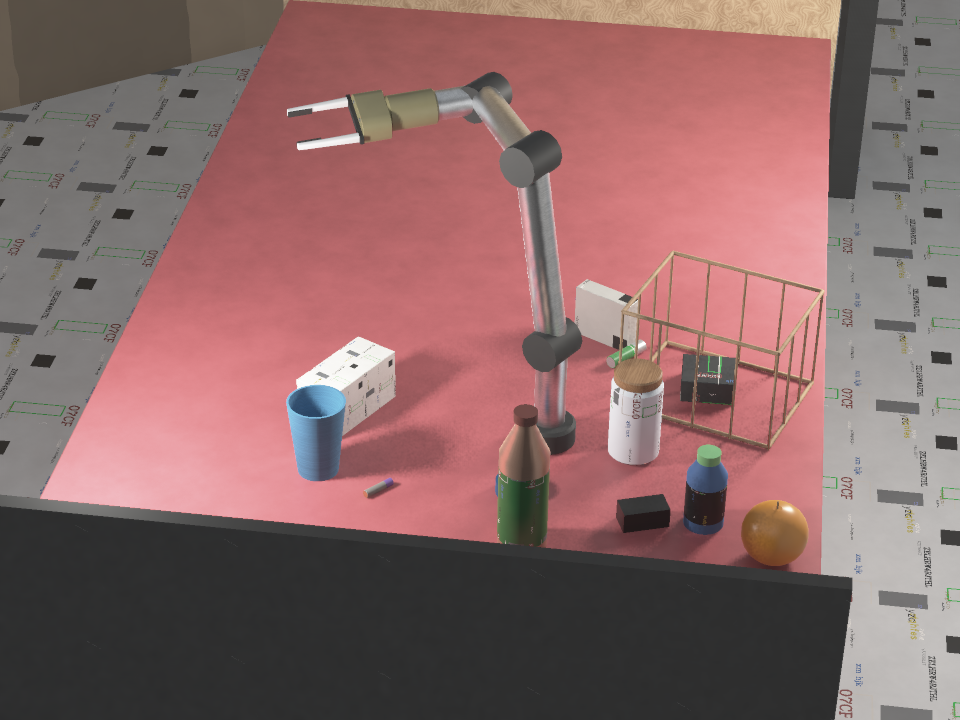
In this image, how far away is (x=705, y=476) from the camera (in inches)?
110.97

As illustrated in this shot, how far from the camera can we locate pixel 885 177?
16.456 ft

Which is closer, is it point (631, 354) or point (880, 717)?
point (631, 354)

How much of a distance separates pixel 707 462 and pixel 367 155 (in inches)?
43.19

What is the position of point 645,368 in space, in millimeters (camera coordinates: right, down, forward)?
(217, 11, 2939)

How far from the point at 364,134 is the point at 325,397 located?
37.9 centimetres

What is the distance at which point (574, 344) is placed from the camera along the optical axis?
2.934 metres

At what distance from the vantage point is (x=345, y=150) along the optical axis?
370.2 cm

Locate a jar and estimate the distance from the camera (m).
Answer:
(635, 412), 2.929 m

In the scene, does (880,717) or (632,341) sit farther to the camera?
(880,717)

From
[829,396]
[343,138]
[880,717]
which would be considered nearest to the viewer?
[343,138]

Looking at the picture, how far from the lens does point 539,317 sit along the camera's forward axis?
290.4 cm

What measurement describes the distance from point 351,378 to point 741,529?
571 mm

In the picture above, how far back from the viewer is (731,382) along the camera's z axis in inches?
121.65

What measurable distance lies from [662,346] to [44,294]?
176.9 centimetres

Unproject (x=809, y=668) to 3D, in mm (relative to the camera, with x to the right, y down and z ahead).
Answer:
(354, 331, 2410)

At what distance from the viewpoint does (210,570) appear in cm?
245.1

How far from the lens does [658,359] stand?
3024 mm
